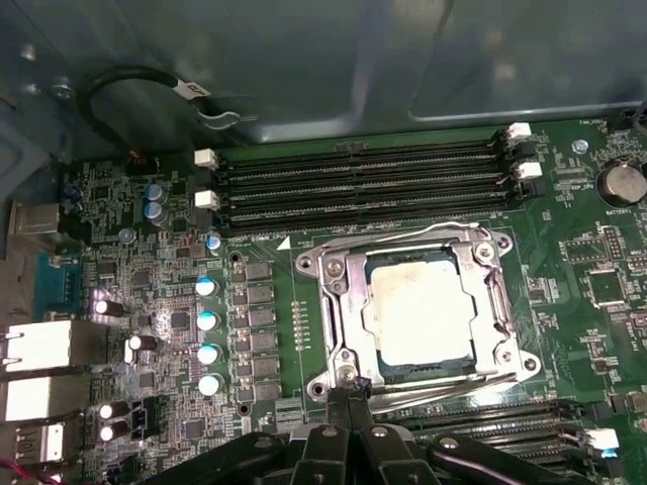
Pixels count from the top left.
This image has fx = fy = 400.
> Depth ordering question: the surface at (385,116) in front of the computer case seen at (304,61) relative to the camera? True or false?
false
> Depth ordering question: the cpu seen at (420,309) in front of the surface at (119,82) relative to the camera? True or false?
false
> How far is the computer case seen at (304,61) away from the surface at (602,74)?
about 135 millimetres
